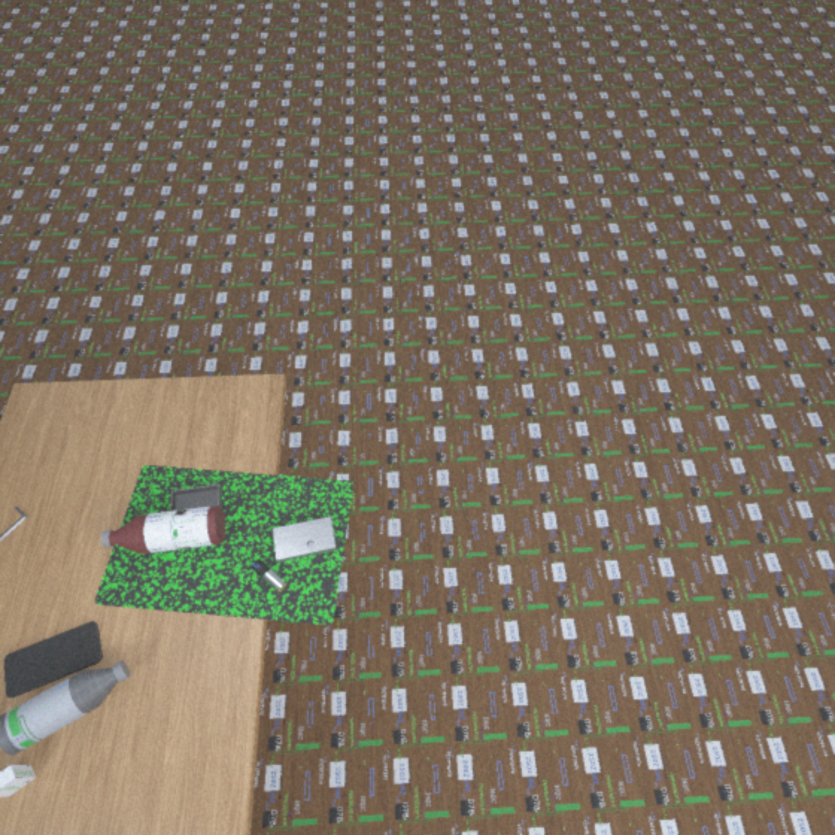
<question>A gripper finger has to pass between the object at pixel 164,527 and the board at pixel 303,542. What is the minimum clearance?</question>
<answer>Roughly 9 cm.</answer>
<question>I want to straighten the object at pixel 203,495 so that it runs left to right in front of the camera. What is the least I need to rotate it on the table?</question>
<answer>Roughly 9°.</answer>
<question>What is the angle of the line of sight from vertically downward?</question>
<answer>Roughly 31°.</answer>
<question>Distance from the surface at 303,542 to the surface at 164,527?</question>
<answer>Roughly 24 cm.</answer>
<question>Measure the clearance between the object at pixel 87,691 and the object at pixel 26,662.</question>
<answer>Roughly 2 cm.</answer>
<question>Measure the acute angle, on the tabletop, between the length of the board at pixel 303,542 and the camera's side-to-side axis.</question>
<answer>Roughly 13°.</answer>
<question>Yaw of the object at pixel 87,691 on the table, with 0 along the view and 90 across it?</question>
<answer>Roughly 58°.</answer>
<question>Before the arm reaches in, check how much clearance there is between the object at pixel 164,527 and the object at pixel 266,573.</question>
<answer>Roughly 7 cm.</answer>
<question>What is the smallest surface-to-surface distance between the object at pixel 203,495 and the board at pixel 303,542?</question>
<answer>Roughly 11 cm.</answer>
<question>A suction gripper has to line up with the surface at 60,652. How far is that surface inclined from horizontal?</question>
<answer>Roughly 0°.</answer>
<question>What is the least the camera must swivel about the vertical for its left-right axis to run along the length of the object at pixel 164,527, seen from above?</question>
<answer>Roughly 8°.</answer>
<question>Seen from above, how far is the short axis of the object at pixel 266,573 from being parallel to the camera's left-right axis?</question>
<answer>Roughly 52°.</answer>
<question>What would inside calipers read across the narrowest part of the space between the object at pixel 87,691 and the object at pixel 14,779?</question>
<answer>Roughly 2 cm.</answer>
